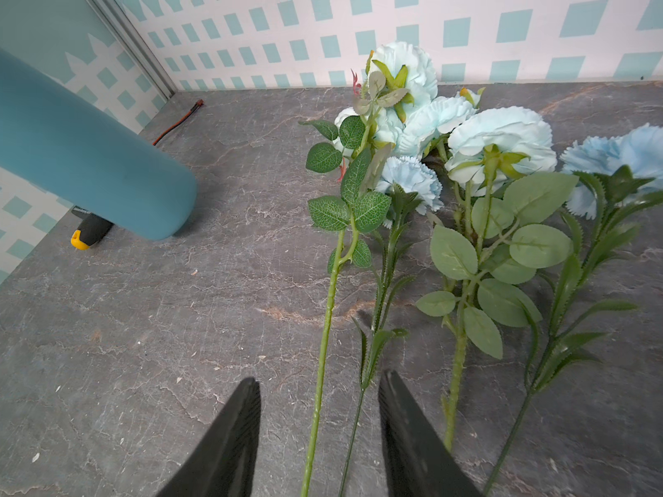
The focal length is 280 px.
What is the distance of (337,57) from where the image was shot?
44.4 centimetres

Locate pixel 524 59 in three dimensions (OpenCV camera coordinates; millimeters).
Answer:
(237, -218, 353)

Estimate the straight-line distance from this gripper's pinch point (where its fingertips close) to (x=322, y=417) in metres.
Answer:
0.14

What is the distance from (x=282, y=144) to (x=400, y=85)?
0.618 ft

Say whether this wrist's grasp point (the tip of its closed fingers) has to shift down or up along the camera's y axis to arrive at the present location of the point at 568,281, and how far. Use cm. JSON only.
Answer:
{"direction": "up", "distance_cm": 2.9}

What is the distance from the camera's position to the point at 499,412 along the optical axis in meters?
0.19

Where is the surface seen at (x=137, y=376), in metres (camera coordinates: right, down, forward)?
(-0.203, 0.124, 0.281)

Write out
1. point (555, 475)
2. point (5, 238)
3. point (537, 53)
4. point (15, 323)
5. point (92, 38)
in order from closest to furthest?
point (555, 475) < point (537, 53) < point (15, 323) < point (5, 238) < point (92, 38)

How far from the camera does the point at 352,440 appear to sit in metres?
0.21

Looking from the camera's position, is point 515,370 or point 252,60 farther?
point 252,60

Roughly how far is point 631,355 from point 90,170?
44.4 cm

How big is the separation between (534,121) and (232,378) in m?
0.32

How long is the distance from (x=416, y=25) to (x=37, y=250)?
697 mm

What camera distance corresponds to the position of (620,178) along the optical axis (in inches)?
8.08

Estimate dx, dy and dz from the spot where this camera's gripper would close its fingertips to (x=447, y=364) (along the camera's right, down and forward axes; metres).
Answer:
(0.091, 0.032, 0.119)

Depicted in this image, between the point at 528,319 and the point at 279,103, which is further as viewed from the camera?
the point at 279,103

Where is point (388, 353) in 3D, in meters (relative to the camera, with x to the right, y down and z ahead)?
(0.045, 0.078, 0.229)

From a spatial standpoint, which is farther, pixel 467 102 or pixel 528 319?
pixel 467 102

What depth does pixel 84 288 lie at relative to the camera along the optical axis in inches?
14.65

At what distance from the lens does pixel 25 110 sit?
0.20m

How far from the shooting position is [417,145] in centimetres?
28.2

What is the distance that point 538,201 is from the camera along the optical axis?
0.22 metres

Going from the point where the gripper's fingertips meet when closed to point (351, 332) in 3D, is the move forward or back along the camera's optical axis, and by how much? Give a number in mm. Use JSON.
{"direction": "forward", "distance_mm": 149}

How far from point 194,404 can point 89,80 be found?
26.46 inches

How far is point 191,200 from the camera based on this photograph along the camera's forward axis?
331mm

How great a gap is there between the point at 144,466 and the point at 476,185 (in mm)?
373

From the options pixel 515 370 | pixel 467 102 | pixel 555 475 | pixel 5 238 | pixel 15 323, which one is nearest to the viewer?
pixel 555 475
